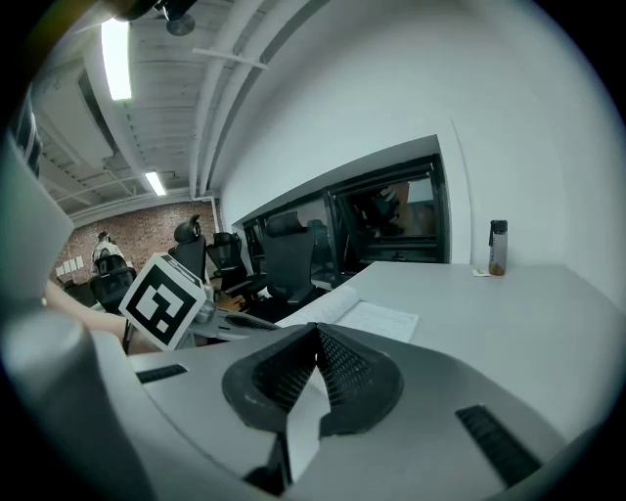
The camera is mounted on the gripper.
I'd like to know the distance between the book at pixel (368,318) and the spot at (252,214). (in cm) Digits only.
236.3
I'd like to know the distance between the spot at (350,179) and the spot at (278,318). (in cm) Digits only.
118.3
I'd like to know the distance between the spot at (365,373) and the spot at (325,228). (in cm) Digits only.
157.8
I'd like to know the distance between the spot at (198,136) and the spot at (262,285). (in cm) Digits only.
203.5
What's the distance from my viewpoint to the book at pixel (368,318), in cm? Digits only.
33.4
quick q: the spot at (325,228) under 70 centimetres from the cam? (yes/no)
no
